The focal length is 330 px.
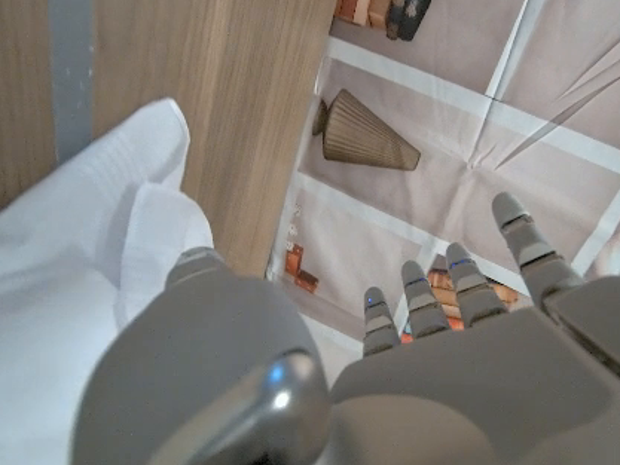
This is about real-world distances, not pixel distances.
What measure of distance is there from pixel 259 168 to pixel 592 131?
13.11 inches

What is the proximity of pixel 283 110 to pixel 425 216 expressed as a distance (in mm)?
193

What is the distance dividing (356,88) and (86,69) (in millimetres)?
262

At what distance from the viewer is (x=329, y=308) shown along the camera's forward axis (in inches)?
19.20

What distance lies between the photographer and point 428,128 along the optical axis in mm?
350

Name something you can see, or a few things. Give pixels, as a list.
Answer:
- napkin [27, 299]

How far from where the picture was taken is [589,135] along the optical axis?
0.931 ft

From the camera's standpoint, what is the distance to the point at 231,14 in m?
0.247

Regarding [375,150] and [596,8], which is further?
[375,150]

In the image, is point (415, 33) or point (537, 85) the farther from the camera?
point (415, 33)

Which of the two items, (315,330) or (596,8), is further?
(315,330)

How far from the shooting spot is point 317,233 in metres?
0.457

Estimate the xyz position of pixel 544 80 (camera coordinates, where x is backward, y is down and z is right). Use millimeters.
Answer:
(-289, -133, 224)

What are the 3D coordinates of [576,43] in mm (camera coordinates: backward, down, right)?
(-270, -157, 240)

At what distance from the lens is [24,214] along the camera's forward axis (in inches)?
7.15

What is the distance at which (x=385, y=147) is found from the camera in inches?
14.83

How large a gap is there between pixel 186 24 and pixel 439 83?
9.37 inches

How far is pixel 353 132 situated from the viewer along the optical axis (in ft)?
1.284
